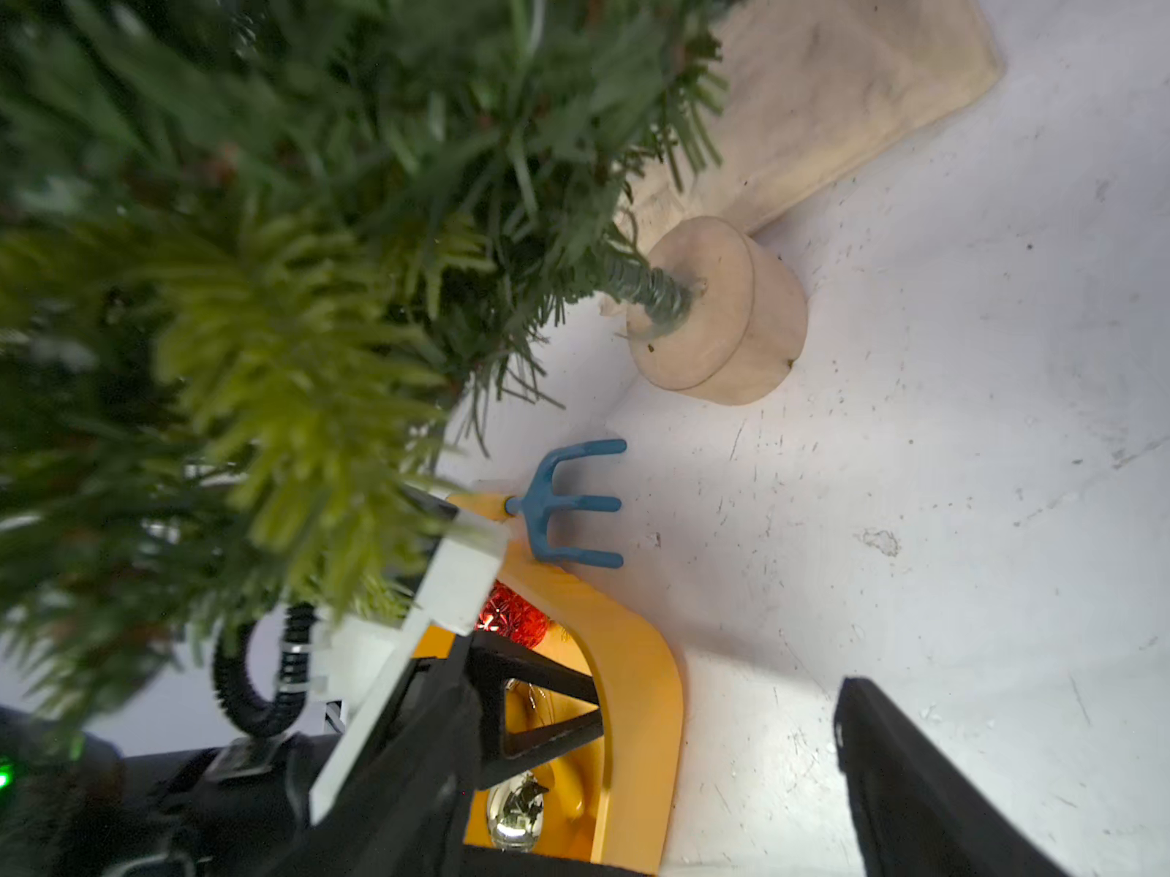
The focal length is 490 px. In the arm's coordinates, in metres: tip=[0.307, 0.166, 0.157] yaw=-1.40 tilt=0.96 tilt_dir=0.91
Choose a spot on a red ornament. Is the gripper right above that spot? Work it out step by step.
Red ornament: at (510, 612)
Where the gripper would land: (910, 619)
Gap right in the image ≈ -0.239 m
Gap up in the image ≈ -0.019 m
Image right, in the arm's axes = (cos(yaw), sin(yaw)) = (cos(-1.40), sin(-1.40)) = (0.170, -0.985)
Image up, in the arm's axes = (-sin(yaw), cos(yaw)) = (0.985, 0.170)
Move = gap right * image right + gap up * image up = -0.239 * (0.170, -0.985) + (-0.019) * (0.985, 0.170) = (-0.059, 0.232) m
Goal = tip + move = (0.307, 0.166) + (-0.059, 0.232) = (0.248, 0.398) m
Length of the move = sqrt((-0.059)^2 + 0.232^2) = 0.239 m
Lined up (within 0.02 m)? 0.239 >= 0.02, so no
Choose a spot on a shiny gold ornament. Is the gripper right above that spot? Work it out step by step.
Shiny gold ornament: at (516, 816)
Where the gripper would land: (910, 619)
Gap right in the image ≈ -0.228 m
Gap up in the image ≈ -0.131 m
Image right, in the arm's axes = (cos(yaw), sin(yaw)) = (cos(-1.40), sin(-1.40)) = (0.170, -0.985)
Image up, in the arm's axes = (-sin(yaw), cos(yaw)) = (0.985, 0.170)
Move = gap right * image right + gap up * image up = -0.228 * (0.170, -0.985) + (-0.131) * (0.985, 0.170) = (-0.168, 0.202) m
Goal = tip + move = (0.307, 0.166) + (-0.168, 0.202) = (0.139, 0.368) m
Length of the move = sqrt((-0.168)^2 + 0.202^2) = 0.263 m
Lined up (within 0.02 m)? 0.263 >= 0.02, so no
